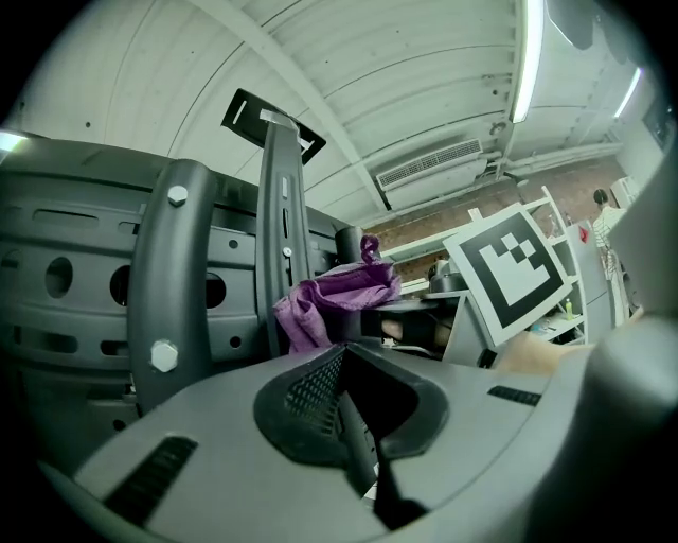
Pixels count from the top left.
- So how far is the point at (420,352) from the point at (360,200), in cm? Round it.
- 244 centimetres.
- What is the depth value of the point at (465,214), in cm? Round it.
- 178 centimetres.
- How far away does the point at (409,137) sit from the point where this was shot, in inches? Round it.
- 52 inches.
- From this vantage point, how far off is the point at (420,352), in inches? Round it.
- 4 inches.
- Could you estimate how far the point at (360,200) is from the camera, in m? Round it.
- 2.27 metres.
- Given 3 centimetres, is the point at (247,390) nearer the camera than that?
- No.
